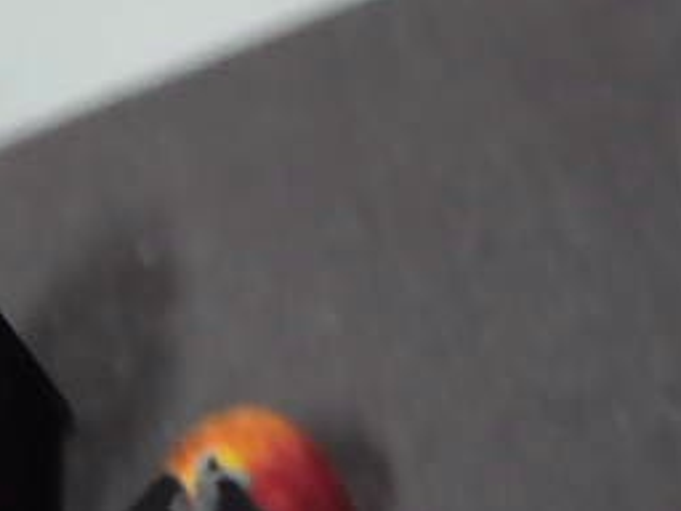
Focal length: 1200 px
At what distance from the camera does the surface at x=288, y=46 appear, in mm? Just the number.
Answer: 772
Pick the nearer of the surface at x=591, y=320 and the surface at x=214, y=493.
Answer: surface at x=214, y=493
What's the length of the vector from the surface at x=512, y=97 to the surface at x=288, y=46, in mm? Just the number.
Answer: 182
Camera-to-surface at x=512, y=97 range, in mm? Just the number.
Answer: 648
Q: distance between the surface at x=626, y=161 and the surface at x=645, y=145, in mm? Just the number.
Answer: 12
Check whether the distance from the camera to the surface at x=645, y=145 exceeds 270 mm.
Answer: yes
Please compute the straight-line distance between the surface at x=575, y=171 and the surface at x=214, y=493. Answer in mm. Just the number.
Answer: 488
